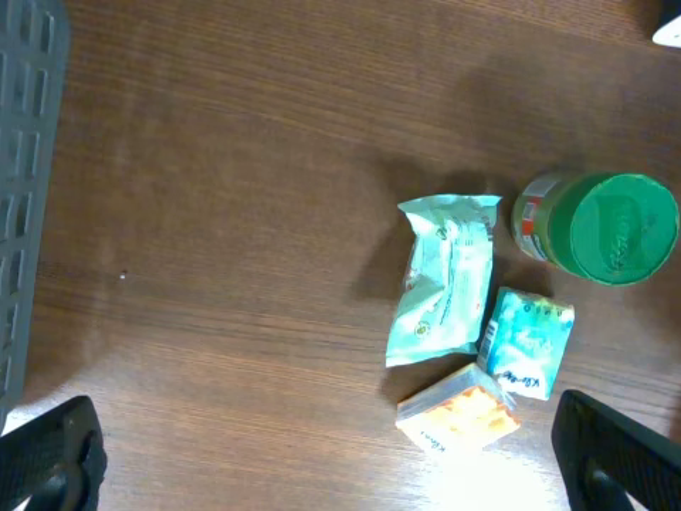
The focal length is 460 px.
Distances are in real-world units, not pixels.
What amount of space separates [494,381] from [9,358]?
1.163ft

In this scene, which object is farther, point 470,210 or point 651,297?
point 651,297

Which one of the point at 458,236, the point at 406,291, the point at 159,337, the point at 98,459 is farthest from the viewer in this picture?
the point at 159,337

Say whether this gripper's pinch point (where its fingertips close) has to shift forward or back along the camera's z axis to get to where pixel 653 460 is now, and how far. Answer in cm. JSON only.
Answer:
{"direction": "back", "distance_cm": 2.7}

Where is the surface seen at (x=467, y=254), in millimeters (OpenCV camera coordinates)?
(83, 0, 303)

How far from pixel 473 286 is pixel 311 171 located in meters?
0.139

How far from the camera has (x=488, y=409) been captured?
0.349 m

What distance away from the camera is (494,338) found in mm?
343

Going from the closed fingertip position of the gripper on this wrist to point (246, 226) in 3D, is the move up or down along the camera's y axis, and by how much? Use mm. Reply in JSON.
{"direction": "up", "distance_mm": 55}

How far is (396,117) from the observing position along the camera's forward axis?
33.3 centimetres

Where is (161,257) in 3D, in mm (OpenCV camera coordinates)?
(-133, 2, 338)

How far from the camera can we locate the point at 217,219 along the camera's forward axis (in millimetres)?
336

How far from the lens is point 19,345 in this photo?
329mm

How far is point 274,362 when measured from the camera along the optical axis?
1.175ft

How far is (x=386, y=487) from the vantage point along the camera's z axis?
1.257ft

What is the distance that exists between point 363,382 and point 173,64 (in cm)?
27.3

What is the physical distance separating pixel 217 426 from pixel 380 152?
24.8 cm

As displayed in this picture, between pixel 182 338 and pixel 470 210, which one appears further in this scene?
pixel 182 338

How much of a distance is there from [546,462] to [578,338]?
0.361 feet

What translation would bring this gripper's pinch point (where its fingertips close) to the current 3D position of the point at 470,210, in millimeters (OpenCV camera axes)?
(91, -64, 219)

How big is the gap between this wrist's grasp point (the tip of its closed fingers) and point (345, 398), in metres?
0.283

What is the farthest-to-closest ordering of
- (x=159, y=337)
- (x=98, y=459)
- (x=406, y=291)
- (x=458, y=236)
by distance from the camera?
1. (x=159, y=337)
2. (x=406, y=291)
3. (x=458, y=236)
4. (x=98, y=459)

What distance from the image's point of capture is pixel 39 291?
13.24 inches

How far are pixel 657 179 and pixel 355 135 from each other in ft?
0.766

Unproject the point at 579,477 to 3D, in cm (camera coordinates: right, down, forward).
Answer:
(4.4, 4.1, 8.5)

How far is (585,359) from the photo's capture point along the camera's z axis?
1.229 ft
